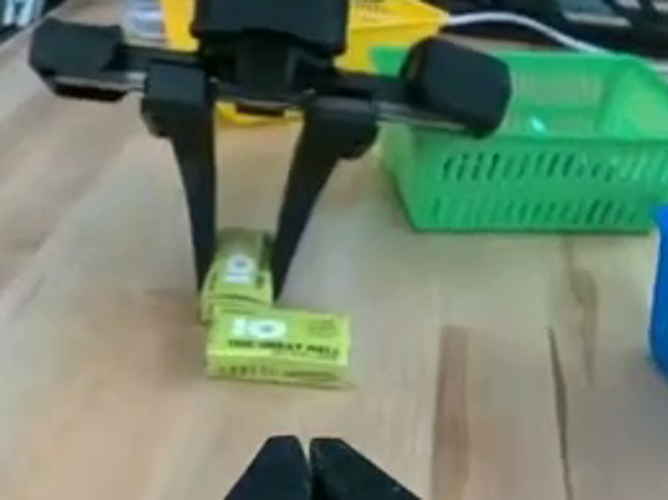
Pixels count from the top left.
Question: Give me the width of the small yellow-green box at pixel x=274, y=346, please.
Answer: approximately 1 inch

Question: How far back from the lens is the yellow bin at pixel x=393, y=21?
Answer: approximately 20 inches

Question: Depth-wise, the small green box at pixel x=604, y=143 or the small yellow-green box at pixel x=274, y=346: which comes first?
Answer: the small yellow-green box

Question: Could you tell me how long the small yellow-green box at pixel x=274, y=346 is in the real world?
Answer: approximately 2 inches

